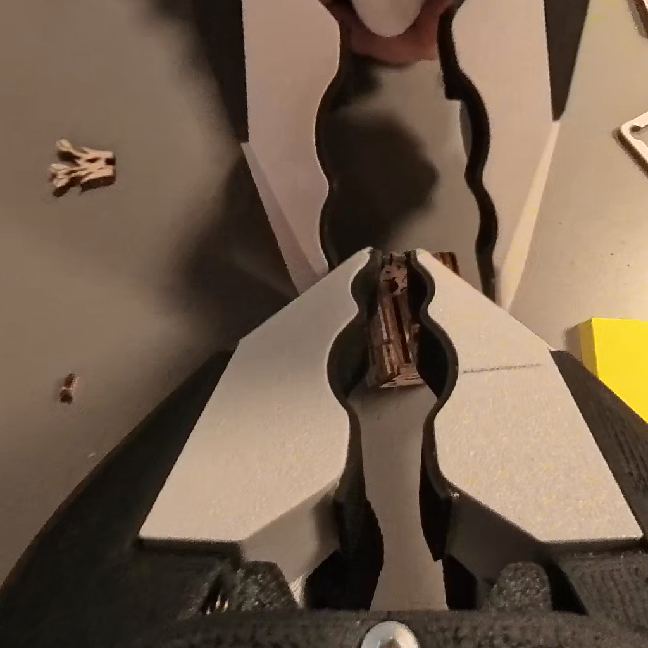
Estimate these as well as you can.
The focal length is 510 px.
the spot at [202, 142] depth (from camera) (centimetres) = 19.6
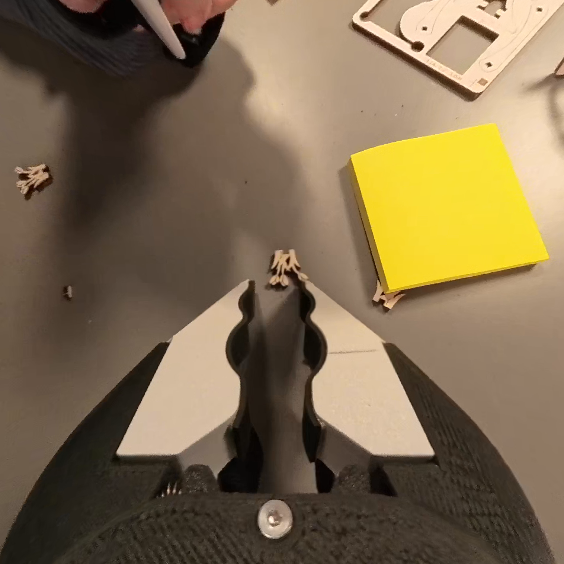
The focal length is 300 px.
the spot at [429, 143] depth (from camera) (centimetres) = 16.6
